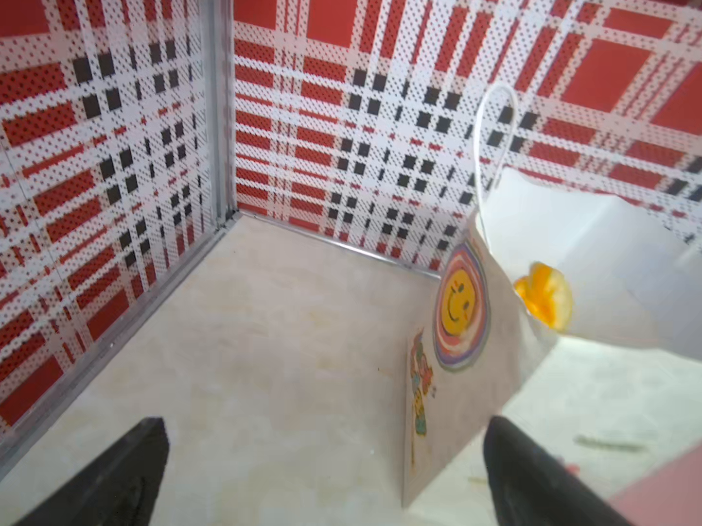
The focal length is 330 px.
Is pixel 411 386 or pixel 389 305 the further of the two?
pixel 389 305

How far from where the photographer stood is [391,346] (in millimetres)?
489

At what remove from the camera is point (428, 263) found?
2.227 feet

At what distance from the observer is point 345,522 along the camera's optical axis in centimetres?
32.4

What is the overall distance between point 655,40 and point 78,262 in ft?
2.396

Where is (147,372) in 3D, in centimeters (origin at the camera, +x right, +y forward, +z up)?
(-24.5, 37.5, -12.3)

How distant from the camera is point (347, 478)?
1.153ft

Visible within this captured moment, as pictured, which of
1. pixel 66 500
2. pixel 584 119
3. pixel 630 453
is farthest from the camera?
pixel 584 119

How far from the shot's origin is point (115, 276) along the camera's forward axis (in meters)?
0.432

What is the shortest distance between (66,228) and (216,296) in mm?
200

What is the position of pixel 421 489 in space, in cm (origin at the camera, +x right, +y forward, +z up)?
(6.2, 31.1, -19.2)

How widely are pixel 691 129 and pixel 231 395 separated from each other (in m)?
0.667

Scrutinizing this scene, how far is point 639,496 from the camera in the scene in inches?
16.24

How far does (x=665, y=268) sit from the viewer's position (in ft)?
0.966

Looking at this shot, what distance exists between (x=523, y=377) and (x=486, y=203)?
17.8 centimetres

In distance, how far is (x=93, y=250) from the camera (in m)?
0.381

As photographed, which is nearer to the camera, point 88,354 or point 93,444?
point 93,444

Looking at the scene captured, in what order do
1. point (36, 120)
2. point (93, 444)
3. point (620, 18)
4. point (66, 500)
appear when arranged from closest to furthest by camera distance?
point (66, 500)
point (36, 120)
point (93, 444)
point (620, 18)

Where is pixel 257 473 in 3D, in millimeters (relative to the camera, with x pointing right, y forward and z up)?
(-96, 333, -201)

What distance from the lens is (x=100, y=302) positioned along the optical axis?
421 mm

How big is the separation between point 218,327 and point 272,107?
35.2cm

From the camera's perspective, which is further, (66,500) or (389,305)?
(389,305)

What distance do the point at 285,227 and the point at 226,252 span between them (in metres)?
0.133
